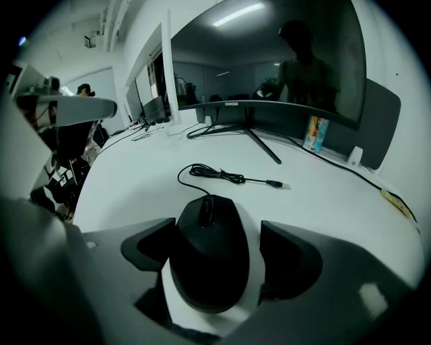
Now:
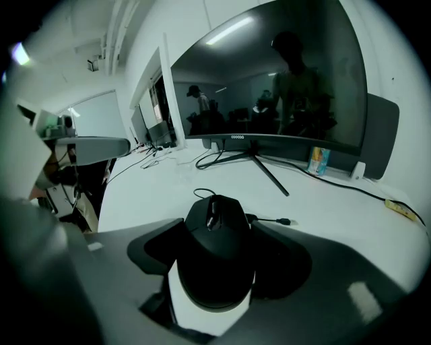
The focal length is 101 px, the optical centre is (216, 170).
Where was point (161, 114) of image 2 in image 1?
[158, 92]
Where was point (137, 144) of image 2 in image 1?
[131, 122]
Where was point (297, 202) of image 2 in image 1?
[292, 174]
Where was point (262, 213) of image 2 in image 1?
[251, 176]
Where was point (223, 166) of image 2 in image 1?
[215, 137]
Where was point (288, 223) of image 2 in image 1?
[280, 185]
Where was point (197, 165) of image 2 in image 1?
[188, 135]
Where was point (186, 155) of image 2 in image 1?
[179, 127]
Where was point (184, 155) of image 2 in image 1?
[176, 128]
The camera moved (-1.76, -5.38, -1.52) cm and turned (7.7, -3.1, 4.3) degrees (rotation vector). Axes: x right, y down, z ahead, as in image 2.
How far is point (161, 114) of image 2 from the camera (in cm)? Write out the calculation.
Same point in image 1: (158, 92)
Lens distortion: too large to triangulate
Depth ≈ 133.5 cm
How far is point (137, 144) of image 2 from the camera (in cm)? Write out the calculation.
Same point in image 1: (131, 122)
Lens distortion: too large to triangulate
Depth ≈ 170.9 cm
